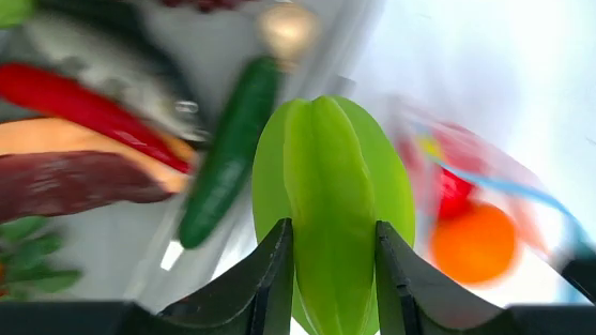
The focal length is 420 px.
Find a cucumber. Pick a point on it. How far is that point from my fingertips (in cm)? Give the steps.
Where the fingertips would meet: at (338, 231), depth: about 14.9 cm
Cucumber: at (222, 178), depth: about 32.6 cm
Ahead = object depth - fingertip depth = 32.6 - 14.9 = 17.7 cm
Right of the fingertips: about -9.3 cm
Down from the fingertips: about -1.9 cm
Distance = sqrt(ahead^2 + right^2 + down^2) = sqrt(17.7^2 + (-9.3)^2 + (-1.9)^2) = 20.1 cm
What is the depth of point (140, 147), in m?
0.312
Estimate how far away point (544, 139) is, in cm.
42.6
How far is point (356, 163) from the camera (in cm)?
13.9
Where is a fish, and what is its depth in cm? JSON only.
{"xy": [103, 60], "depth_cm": 30.8}
